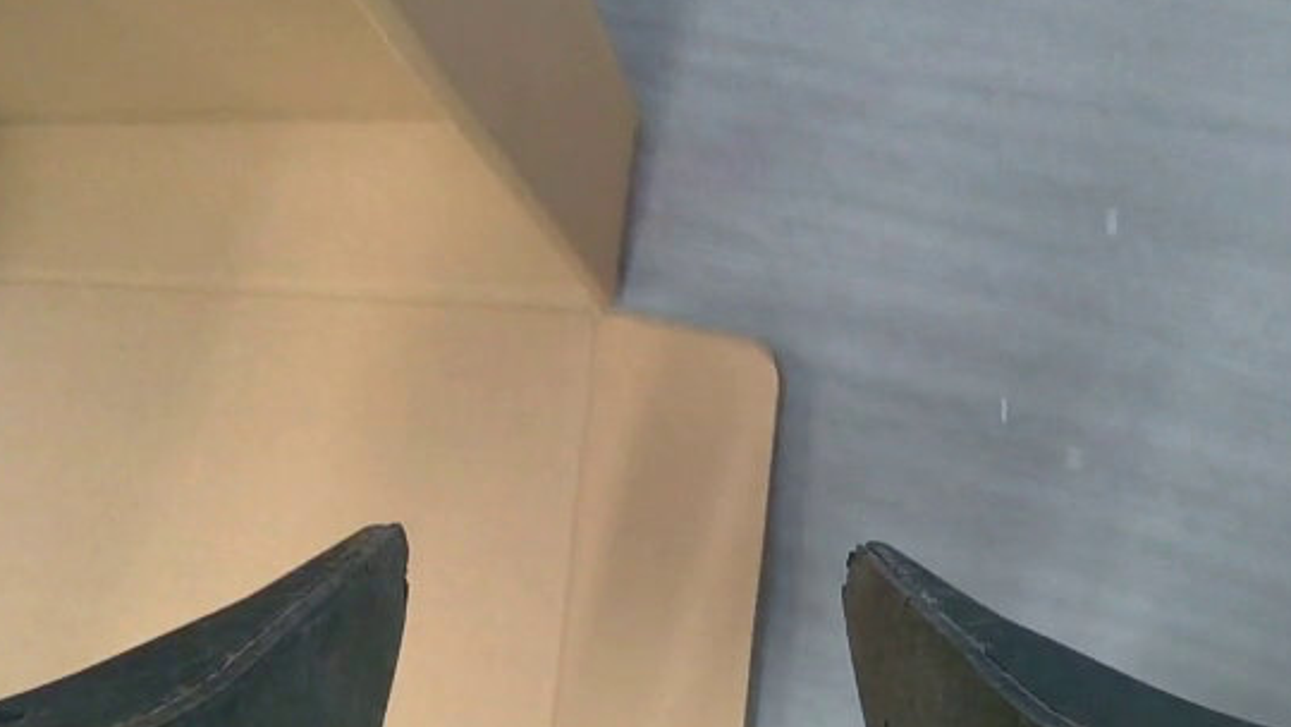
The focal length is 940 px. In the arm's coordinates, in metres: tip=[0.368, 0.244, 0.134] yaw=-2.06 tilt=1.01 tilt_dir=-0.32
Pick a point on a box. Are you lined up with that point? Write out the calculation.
Box: pixel (278, 254)
Spot straight below the gripper: (733, 556)
Error right in the image ≈ -0.147 m
Error up in the image ≈ 0.096 m
Image right, in the arm's axes = (cos(yaw), sin(yaw)) = (cos(-2.06), sin(-2.06)) = (-0.470, -0.883)
Image up, in the arm's axes = (-sin(yaw), cos(yaw)) = (0.883, -0.470)
Move = error right · image right + error up · image up = -0.147 · (-0.470, -0.883) + 0.096 · (0.883, -0.470) = (0.154, 0.085) m
Goal = tip + move = (0.368, 0.244) + (0.154, 0.085) = (0.522, 0.329) m
Length of the move = √(0.154² + 0.085²) = 0.176 m
Lined up (within 0.02 m)? 0.176 ≥ 0.02, so no
